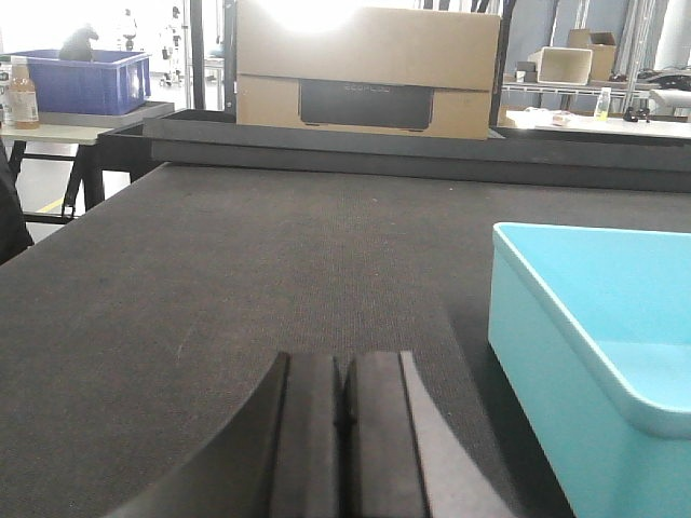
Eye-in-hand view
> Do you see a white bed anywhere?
no
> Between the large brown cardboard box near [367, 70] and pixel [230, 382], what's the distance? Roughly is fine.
28 inches
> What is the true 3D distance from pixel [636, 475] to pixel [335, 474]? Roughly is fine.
8 inches
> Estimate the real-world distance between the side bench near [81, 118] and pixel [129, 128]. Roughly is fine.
6 inches
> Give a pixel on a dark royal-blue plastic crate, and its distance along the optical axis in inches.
[85, 81], 58 inches
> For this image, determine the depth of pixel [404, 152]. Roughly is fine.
38 inches
